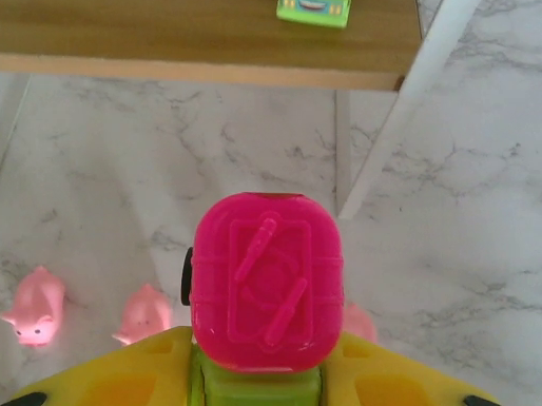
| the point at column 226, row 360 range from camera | 6 cm |
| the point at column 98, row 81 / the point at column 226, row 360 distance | 36 cm |
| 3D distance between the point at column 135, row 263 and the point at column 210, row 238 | 25 cm |
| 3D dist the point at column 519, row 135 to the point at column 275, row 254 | 36 cm |
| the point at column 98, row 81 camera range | 36 cm |
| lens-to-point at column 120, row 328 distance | 28 cm |
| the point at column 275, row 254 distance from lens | 7 cm |
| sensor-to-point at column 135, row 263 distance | 30 cm |
